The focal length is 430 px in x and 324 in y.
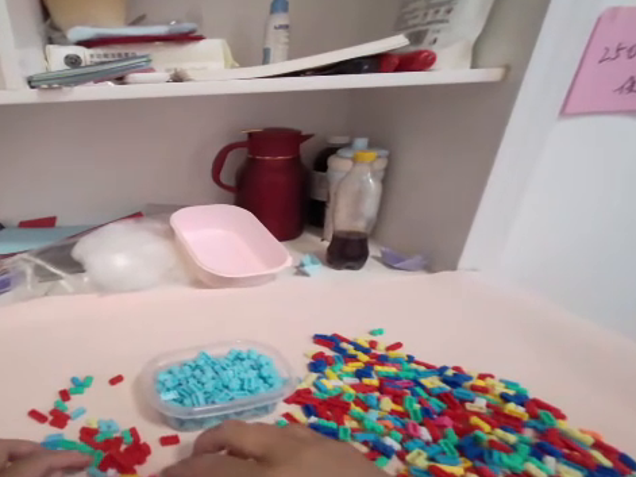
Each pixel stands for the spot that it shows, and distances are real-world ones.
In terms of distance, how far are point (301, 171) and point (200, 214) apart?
24.6 centimetres

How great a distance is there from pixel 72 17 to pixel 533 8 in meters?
0.546

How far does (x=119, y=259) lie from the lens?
0.561m

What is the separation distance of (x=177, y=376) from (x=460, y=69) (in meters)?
0.556

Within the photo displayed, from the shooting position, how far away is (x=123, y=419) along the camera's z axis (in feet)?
1.069

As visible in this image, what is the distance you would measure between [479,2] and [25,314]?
2.285 ft

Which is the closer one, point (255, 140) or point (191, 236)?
point (191, 236)

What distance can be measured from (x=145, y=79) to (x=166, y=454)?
0.481 metres

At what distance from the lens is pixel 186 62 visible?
0.593 metres

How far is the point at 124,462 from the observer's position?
28.9 centimetres

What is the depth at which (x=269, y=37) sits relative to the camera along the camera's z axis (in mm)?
658

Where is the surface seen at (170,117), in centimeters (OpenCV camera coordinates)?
(-29.4, -33.6, 84.4)

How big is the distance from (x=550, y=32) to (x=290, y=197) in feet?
1.418

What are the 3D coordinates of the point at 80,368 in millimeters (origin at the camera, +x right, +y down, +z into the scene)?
(-227, 174, 377)

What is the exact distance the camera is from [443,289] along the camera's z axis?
0.660 metres

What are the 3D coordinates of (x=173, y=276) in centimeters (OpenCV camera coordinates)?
(-20.7, 7.5, 60.8)

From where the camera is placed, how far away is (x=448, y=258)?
28.52 inches

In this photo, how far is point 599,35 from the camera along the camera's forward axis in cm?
59.1

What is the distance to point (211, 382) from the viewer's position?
339 millimetres

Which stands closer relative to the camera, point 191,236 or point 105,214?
point 191,236
